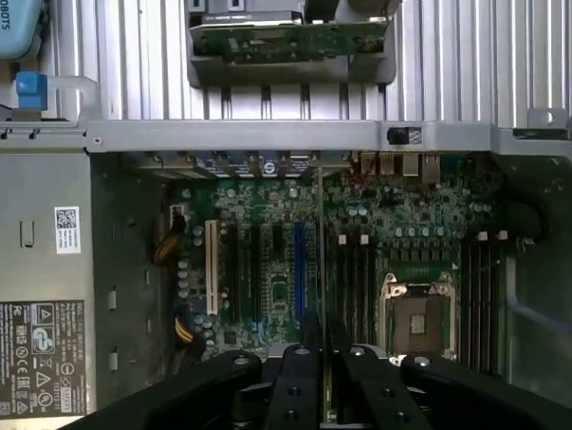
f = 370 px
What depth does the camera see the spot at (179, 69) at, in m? about 0.369 meters
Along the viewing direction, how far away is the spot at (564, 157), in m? about 0.229 meters
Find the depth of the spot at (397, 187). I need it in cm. about 35.8 centimeters
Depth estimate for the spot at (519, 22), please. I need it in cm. about 38.5 centimeters
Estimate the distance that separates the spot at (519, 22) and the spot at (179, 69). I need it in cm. about 35.6 centimeters
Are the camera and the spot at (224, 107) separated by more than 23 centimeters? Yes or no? yes
